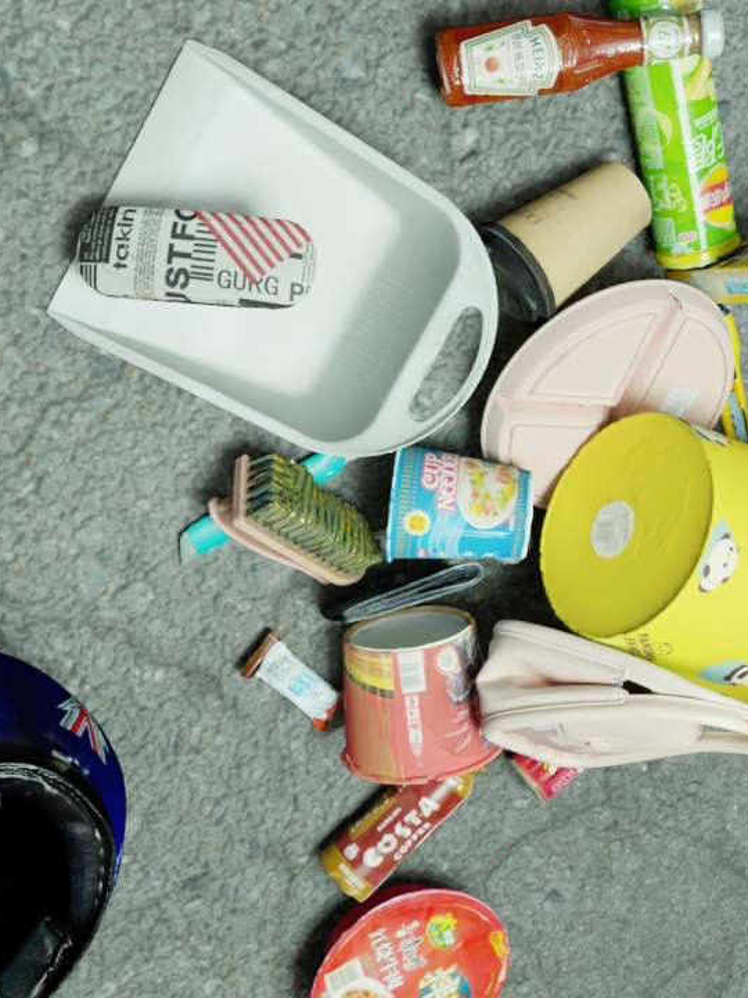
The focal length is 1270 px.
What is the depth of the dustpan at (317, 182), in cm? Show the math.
Opposite edges: (113, 181), (482, 377)
Actual span ≈ 29.2 cm
Apparent span = √((482 - 113)² + (377 - 181)²) = 418 px
Depth = focal length × actual span / apparent span = 1270 × 29.2 / 418 = 88.7 cm
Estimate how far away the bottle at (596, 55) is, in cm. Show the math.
Opposite edges: (437, 70), (724, 29)
Actual span ≈ 21.0 cm
Apparent span = √((724 - 437)² + (70 - 29)²) = 290 px
Depth = focal length × actual span / apparent span = 1270 × 21.0 / 290 = 92.0 cm
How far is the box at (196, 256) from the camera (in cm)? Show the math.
Opposite edges: (75, 248), (315, 268)
Actual span ≈ 16.3 cm
Apparent span = √((315 - 75)² + (268 - 248)²) = 241 px
Depth = focal length × actual span / apparent span = 1270 × 16.3 / 241 = 85.9 cm
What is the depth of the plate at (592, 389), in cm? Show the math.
Opposite edges: (482, 448), (732, 334)
Actual span ≈ 22.4 cm
Apparent span = √((732 - 482)² + (448 - 334)²) = 275 px
Depth = focal length × actual span / apparent span = 1270 × 22.4 / 275 = 103.4 cm
